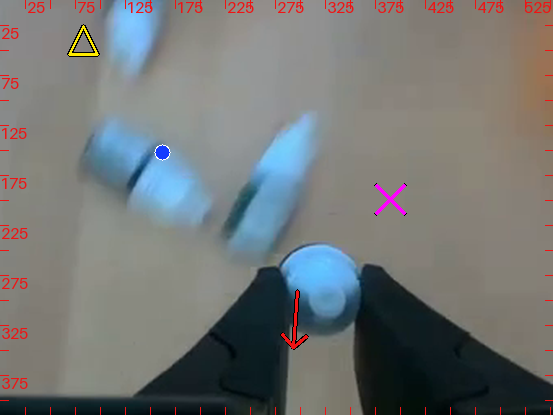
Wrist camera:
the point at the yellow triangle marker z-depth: 20.3 centimetres.
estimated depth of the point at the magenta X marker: 18.4 centimetres.
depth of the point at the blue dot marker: 17.9 centimetres.
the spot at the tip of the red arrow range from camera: 17.9 centimetres.
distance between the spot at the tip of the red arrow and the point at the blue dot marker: 8.0 centimetres.
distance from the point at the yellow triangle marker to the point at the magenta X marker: 13.3 centimetres.
